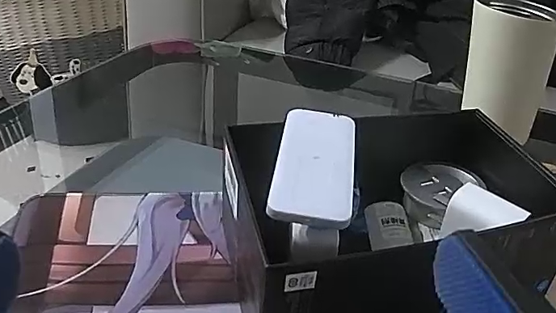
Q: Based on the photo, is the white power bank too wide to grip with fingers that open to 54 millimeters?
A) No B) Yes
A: A
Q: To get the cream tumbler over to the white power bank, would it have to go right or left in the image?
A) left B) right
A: A
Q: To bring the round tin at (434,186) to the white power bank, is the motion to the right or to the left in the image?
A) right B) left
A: B
